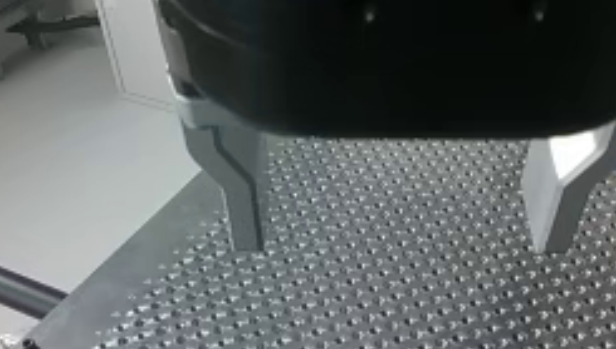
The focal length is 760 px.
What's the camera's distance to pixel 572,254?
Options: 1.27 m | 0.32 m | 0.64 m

0.64 m

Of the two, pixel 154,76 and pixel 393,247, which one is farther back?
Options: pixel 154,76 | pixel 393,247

pixel 154,76

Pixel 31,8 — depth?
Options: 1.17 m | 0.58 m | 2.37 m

2.37 m

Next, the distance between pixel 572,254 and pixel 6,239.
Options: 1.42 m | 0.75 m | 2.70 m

1.42 m

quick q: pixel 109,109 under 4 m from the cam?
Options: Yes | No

Yes

